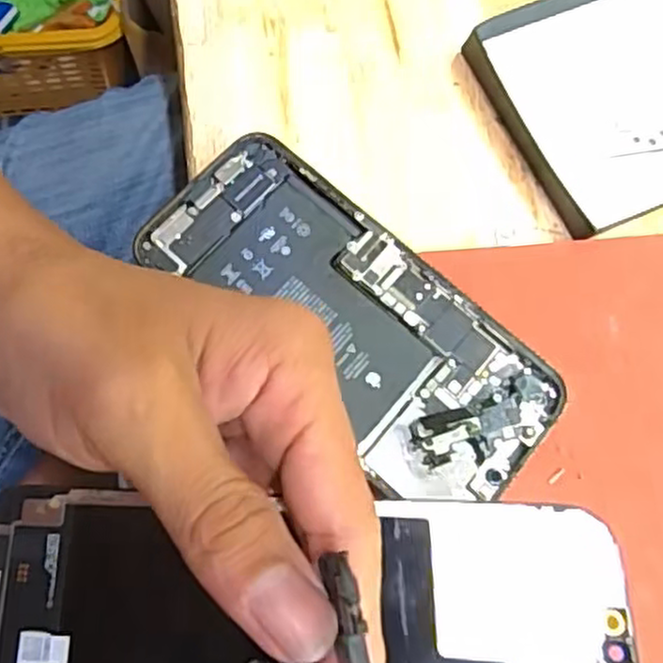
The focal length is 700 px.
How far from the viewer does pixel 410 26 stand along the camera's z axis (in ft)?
1.047

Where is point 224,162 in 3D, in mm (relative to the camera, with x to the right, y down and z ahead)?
(-45, -71, 276)

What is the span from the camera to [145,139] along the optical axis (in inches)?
15.27

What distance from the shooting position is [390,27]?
315 millimetres

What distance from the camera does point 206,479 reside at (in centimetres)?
14.9

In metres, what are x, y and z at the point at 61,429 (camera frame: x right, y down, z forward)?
(-0.059, 0.020, 0.148)

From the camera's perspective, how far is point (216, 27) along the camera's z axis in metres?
0.298

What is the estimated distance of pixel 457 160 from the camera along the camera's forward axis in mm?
305

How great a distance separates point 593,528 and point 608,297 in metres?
0.133

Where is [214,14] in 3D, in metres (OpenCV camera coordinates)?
(-0.055, -0.146, 0.299)

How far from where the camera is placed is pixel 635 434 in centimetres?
28.3

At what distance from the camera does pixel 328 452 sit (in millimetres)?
164

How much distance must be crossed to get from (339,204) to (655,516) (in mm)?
159

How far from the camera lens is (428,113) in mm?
307
